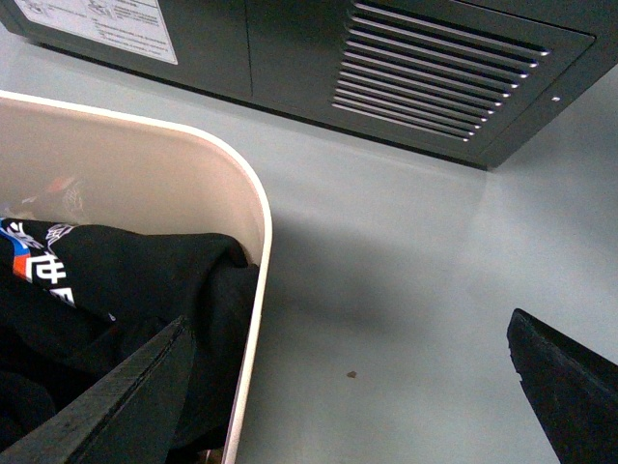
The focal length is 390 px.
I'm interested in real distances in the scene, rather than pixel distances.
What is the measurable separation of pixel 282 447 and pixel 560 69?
1.261 feet

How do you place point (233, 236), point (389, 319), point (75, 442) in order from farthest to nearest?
point (389, 319), point (233, 236), point (75, 442)

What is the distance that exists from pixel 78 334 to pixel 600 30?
0.432 metres

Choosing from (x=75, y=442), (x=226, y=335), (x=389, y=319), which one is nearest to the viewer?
(x=75, y=442)

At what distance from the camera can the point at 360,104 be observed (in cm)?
38.6

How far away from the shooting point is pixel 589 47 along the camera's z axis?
0.887 feet

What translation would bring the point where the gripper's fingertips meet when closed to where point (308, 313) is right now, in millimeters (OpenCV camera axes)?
(-9, 53, 280)

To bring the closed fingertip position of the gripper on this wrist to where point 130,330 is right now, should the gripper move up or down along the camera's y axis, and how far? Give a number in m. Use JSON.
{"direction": "down", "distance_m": 0.047}

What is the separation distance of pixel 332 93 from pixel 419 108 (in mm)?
86

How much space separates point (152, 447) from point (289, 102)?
38.1 centimetres

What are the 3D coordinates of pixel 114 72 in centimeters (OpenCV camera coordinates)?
(-22.7, -19.0, 44.3)

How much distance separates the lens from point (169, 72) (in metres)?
0.416

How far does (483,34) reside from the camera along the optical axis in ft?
0.920

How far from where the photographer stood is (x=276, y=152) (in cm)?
43.2

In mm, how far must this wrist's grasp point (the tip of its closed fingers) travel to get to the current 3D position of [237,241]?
167

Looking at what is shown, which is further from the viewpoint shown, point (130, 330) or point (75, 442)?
point (130, 330)

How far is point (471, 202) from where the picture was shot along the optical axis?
1.446ft

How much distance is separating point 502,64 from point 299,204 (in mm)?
224

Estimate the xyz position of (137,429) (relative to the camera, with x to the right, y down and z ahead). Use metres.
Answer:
(-0.033, 0.037, 0.074)

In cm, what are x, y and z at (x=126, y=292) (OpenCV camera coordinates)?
(-13.3, 4.1, 27.9)

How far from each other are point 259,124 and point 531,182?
0.331 m

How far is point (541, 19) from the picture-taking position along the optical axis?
259mm

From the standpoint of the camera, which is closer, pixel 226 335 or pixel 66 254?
pixel 226 335

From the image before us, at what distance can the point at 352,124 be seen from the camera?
418 mm

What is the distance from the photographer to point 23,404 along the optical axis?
0.244 meters

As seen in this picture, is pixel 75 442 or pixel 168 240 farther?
pixel 168 240

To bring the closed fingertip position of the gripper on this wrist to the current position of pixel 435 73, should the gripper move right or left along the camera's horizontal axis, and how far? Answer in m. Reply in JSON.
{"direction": "right", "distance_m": 0.099}
